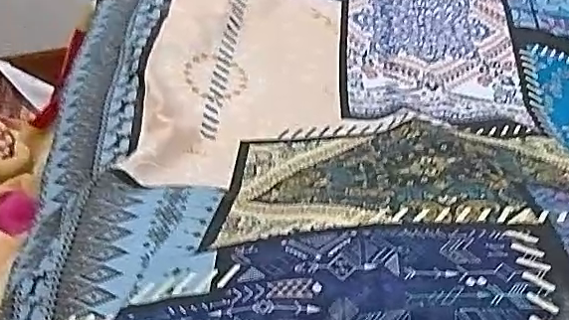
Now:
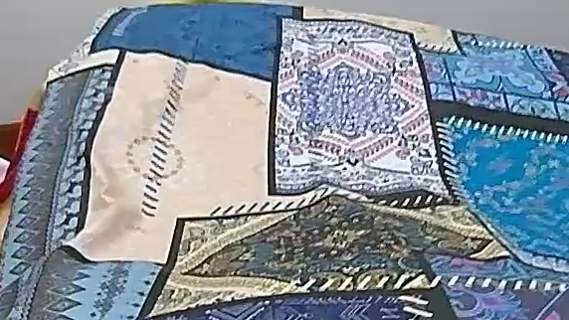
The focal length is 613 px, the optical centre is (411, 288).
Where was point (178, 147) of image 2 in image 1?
[241, 66]
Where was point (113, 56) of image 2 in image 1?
out of view
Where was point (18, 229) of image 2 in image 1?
[62, 152]
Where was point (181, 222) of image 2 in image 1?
[245, 145]
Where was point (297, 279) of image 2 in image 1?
[386, 208]
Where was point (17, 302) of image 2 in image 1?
[59, 232]
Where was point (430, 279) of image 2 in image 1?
[537, 214]
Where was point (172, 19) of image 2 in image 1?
out of view
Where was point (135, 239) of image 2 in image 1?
[194, 162]
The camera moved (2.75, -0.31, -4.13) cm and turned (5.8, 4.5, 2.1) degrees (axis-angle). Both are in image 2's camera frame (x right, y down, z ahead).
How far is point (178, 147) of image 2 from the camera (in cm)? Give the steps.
In image 1: (241, 66)
Lens distortion: too large to triangulate
Depth ≈ 52.4 cm
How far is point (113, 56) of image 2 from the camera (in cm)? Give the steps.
In image 1: out of view, so can't triangulate
Depth ≈ 54.4 cm
